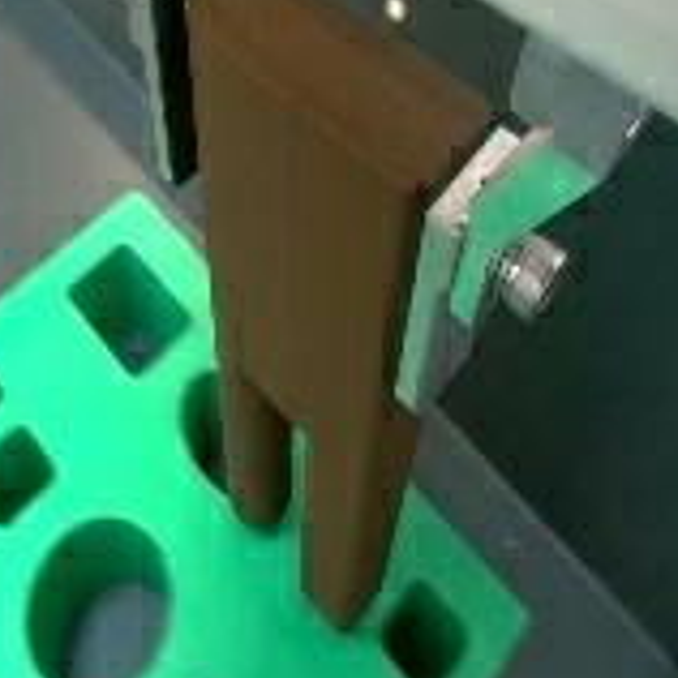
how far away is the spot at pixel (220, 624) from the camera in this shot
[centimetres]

23.3 cm.

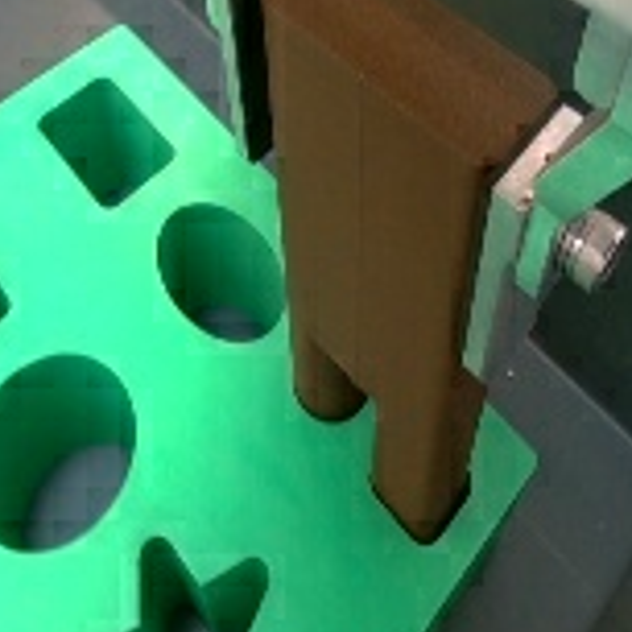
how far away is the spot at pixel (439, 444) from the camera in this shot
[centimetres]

15.9 cm.

